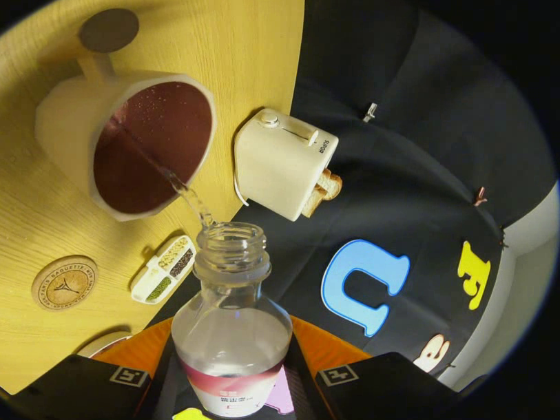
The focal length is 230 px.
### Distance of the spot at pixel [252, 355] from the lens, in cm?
approximately 8.1 cm

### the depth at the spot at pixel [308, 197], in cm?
approximately 38.4 cm

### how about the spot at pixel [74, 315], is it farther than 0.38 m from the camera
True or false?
false

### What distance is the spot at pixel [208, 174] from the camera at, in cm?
approximately 36.1 cm

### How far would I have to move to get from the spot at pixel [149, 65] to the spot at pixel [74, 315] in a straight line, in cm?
approximately 35.9 cm

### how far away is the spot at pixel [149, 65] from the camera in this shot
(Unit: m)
approximately 0.121 m

